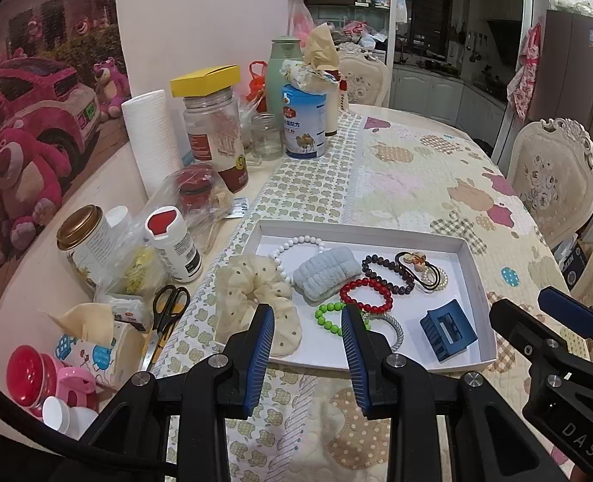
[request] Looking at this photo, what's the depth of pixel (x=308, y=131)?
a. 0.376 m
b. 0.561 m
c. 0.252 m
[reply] b. 0.561 m
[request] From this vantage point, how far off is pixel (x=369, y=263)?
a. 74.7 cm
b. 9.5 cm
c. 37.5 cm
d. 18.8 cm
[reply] c. 37.5 cm
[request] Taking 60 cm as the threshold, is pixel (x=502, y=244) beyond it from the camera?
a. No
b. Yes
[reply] a. No
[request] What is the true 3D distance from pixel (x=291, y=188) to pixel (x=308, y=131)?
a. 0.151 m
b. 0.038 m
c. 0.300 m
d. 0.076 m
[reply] a. 0.151 m
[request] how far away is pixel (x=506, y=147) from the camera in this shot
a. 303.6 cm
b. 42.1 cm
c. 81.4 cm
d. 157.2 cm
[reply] d. 157.2 cm
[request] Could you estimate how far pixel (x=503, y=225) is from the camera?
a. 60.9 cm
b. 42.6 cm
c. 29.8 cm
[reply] b. 42.6 cm
